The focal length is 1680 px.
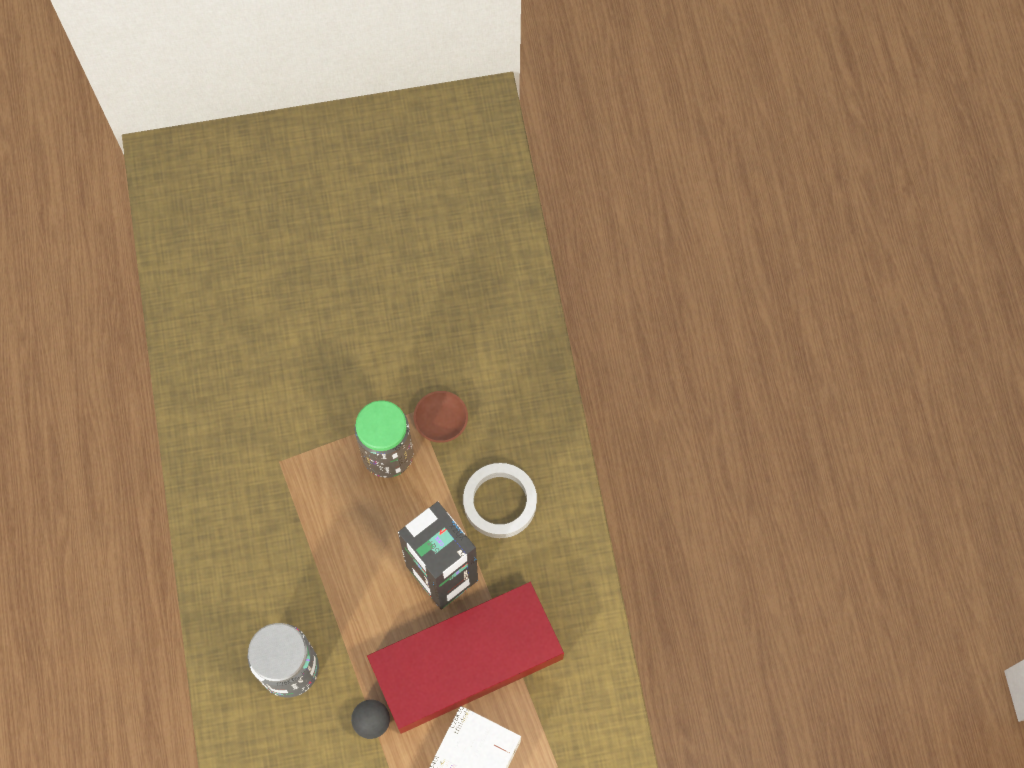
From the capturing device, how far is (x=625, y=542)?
328.1 cm

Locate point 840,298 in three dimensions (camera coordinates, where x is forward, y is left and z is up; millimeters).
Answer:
(3449, -676, 176)

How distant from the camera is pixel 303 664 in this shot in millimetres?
2175

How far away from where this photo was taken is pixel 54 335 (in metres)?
3.416

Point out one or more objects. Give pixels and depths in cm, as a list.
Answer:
- box [439,555]: 214.3 cm
- jar [384,439]: 225.6 cm

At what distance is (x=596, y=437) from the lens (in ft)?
10.991

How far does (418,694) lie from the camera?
2.236 m

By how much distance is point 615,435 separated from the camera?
131.95 inches

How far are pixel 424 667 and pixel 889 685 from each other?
127.6 centimetres

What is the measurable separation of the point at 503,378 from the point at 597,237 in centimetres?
111.2

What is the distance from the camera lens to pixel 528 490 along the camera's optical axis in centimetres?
235.7

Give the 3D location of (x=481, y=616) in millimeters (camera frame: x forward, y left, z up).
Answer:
(2270, 41, -315)

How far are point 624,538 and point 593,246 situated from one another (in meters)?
0.624

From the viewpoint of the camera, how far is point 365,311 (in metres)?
2.469

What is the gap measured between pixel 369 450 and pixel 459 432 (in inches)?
6.69

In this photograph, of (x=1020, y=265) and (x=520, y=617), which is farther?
(x=1020, y=265)

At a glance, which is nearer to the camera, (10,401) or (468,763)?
(468,763)

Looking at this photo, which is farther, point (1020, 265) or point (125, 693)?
point (1020, 265)
